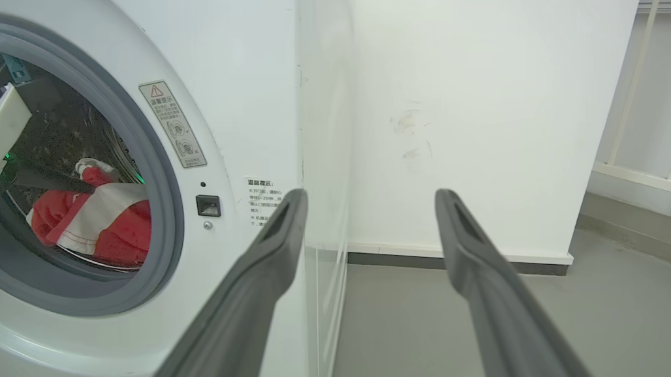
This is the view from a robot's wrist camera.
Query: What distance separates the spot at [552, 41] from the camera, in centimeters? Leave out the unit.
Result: 74.1
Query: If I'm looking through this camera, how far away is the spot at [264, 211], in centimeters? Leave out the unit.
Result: 30.4
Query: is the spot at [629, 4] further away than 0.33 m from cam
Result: yes
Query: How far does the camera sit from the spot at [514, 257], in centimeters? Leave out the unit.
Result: 96.8
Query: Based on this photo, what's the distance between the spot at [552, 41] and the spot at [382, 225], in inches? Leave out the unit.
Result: 26.7
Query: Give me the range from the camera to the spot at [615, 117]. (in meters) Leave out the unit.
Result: 1.196
